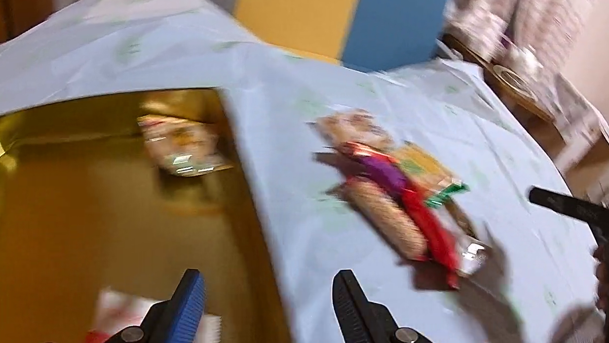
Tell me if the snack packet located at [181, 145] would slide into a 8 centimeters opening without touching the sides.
Yes.
